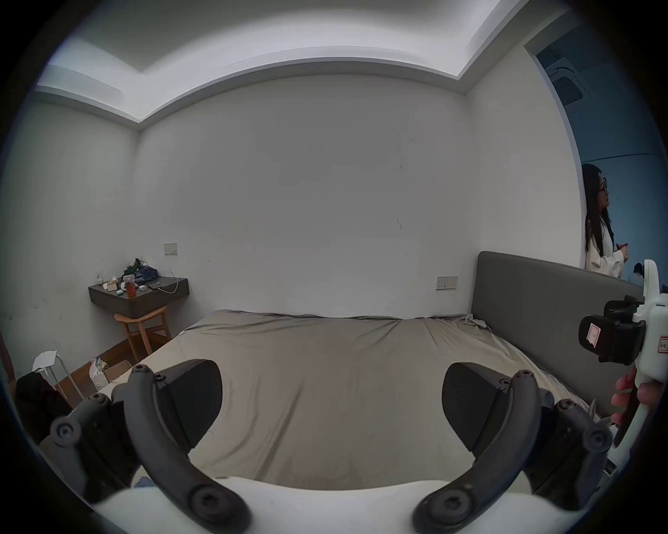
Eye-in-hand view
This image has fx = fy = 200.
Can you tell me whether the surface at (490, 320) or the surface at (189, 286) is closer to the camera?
the surface at (490, 320)
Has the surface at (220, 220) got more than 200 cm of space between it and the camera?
no
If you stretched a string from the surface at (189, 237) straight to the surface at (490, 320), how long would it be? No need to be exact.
approximately 227 cm
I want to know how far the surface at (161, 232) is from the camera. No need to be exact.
approximately 127 cm
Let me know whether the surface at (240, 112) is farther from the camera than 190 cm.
no
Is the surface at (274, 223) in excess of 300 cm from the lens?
no
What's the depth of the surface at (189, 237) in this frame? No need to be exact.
approximately 127 cm
